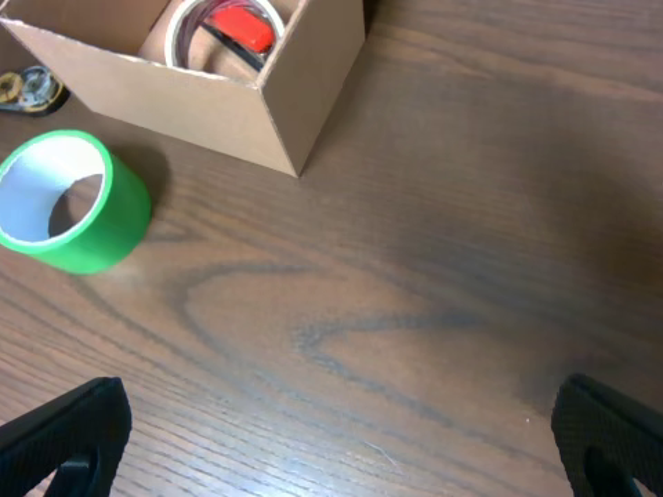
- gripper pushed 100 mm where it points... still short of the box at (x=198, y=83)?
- yep
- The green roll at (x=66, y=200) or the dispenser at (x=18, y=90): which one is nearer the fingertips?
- the green roll
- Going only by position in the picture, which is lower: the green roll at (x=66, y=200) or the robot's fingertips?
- the robot's fingertips
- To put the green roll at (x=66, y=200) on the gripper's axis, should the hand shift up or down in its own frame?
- down
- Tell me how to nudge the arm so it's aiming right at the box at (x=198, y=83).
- left 78 mm, up 51 mm
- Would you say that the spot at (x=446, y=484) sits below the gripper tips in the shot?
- yep
